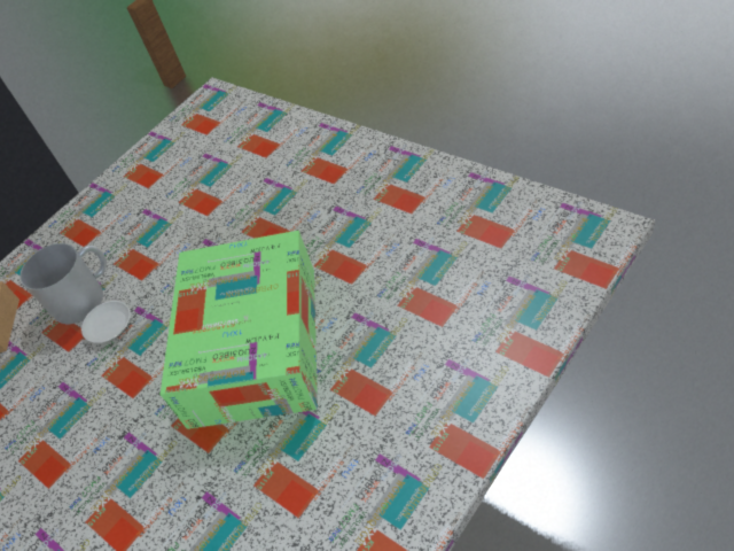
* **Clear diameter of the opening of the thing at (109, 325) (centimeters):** 8
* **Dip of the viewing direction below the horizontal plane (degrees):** 49
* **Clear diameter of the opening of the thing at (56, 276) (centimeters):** 9
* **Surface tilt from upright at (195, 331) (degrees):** 90
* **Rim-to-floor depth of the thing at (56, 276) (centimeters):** 9
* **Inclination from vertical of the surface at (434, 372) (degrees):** 90
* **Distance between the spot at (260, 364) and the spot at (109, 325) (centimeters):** 34
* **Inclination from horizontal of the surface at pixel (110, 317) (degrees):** 1
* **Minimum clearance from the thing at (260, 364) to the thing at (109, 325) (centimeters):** 11
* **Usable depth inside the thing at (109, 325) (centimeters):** 1
